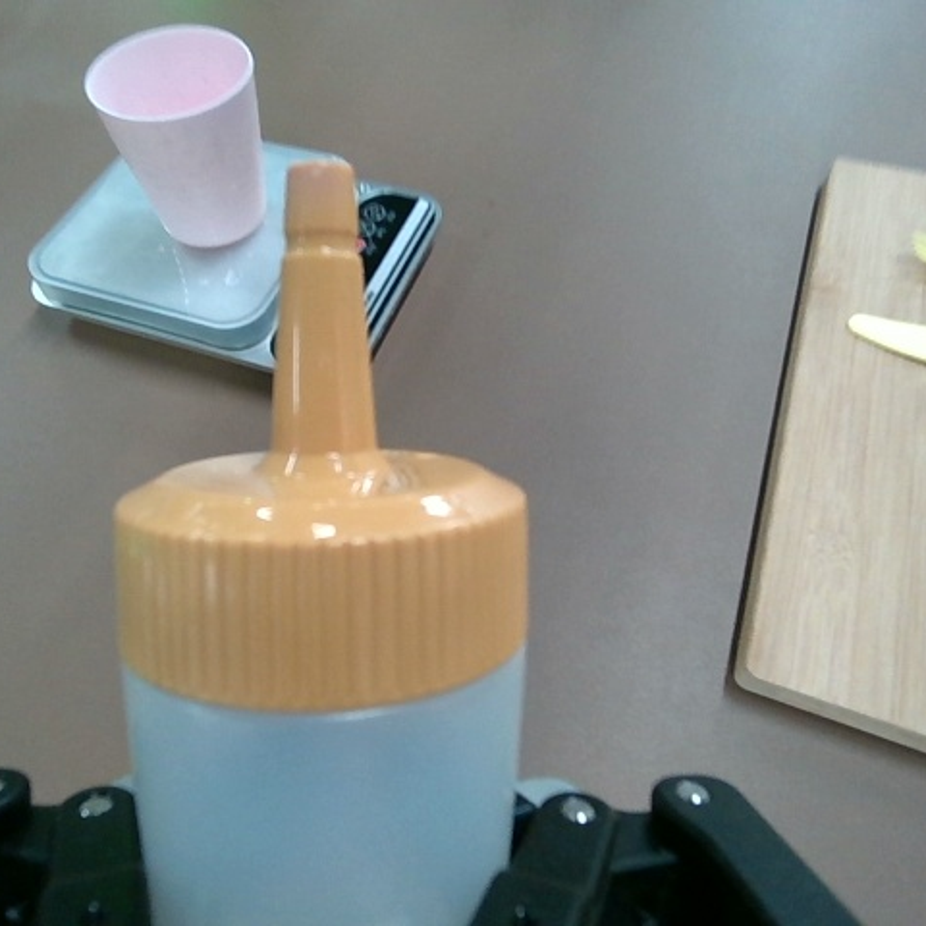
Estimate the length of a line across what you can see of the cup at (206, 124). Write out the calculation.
Real span ≈ 6.6 cm
Endpoints: (132, 167), (254, 98)
Span in pixels = √((254 − 132)² + (167 − 98)²) = 140 px
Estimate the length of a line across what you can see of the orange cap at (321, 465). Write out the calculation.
Real span ≈ 6.4 cm
Endpoints: (321, 163), (321, 708)
Span in pixels = 708 − 163 = 545 px
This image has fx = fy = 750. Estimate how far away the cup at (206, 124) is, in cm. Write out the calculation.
Distance = focal length × real span / span in pixels = 750 × 6.6 / 140 = 35.4 cm
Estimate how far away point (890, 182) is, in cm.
42.3
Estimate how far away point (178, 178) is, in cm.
35.1
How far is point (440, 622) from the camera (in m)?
0.078
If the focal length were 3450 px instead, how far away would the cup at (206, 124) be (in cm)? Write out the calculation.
Distance = focal length × real span / span in pixels = 3450 × 6.6 / 140 = 162.6 cm
